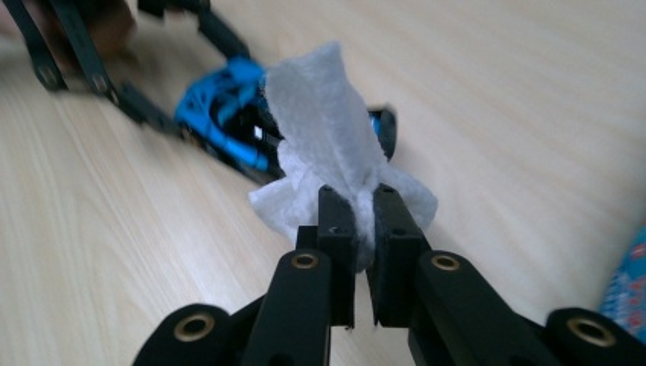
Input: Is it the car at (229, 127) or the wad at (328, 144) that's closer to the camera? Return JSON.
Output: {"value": "wad"}
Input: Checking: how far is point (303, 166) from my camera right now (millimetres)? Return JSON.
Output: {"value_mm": 116}
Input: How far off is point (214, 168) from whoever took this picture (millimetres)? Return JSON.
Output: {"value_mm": 213}
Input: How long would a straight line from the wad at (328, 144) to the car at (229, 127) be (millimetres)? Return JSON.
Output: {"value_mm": 114}
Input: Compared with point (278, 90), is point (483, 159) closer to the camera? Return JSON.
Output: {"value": false}
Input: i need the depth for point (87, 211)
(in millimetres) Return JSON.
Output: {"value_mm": 207}
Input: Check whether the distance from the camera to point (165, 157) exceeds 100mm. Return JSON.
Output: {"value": true}
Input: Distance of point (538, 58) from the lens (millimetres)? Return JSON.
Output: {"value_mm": 227}
